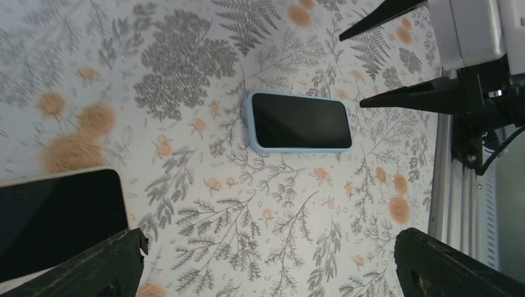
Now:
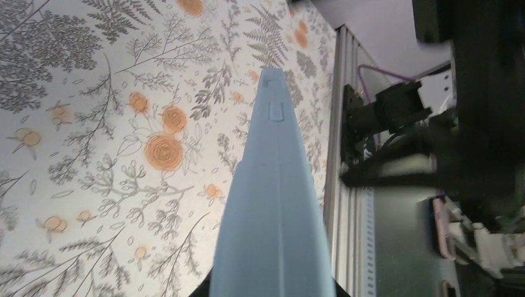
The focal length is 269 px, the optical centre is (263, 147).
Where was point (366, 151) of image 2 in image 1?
[485, 148]
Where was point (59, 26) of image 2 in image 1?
[213, 48]
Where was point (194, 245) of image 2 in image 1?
[306, 216]
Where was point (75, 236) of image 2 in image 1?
[225, 194]
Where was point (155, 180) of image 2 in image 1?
[276, 160]
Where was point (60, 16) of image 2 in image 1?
[214, 41]
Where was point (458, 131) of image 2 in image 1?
moved
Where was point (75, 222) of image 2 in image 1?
[225, 184]
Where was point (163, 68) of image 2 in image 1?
[281, 72]
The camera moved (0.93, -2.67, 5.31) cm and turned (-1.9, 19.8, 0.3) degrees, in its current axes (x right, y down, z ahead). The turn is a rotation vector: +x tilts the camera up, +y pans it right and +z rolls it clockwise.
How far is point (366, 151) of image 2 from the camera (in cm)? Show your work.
Match in image 1: (485, 148)
Lens distortion: small
With the camera's turn undone = (485, 148) rotated by (1.9, -19.8, -0.3) degrees = (360, 139)
Parallax in y = 139 - 151 = -12 px
Pixels from centre = 139 - 147 = -8 px
Depth = (focal length × move down - pixels from centre × move ahead) / parallax = (269 × (-2.67) - (-8) × 5.31) / (-12) = (-718.23 - (-42.48)) / (-12) = -675.75 / (-12) = 56.3 cm
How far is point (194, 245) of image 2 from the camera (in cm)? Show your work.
Match in image 1: (306, 216)
Lens distortion: small
With the camera's turn undone = (306, 216) rotated by (1.9, -19.8, -0.3) degrees = (212, 207)
Parallax in y = 207 - 245 = -38 px
Pixels from centre = 207 - 147 = 60 px
Depth = (focal length × move down - pixels from centre × move ahead) / parallax = (269 × (-2.67) - 60 × 5.31) / (-38) = (-718.23 - 318.6) / (-38) = -1036.83 / (-38) = 27.3 cm
